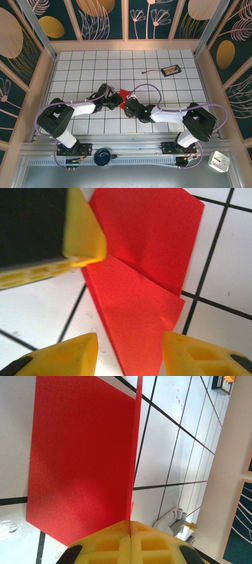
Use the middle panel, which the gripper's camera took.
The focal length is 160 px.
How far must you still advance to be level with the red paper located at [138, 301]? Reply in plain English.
Measured along the approach axis, the fingertips are short of the red paper located at [138, 301] by 5.0 cm.
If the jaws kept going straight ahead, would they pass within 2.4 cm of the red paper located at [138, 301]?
Yes.
